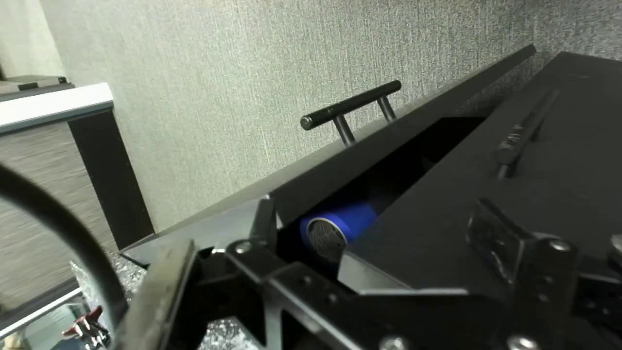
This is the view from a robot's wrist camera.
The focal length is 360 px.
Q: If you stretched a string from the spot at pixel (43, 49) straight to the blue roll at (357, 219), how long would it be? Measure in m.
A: About 3.072 m.
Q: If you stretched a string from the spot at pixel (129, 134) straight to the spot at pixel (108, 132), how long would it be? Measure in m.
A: About 0.178 m.
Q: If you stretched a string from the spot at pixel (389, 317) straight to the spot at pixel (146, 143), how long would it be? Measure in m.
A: About 2.257 m.
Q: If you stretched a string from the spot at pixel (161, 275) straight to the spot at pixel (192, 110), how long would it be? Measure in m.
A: About 1.692 m.
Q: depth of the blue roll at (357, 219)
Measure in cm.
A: Estimated at 53.5 cm.
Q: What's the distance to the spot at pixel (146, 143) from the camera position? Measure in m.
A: Its depth is about 2.104 m.
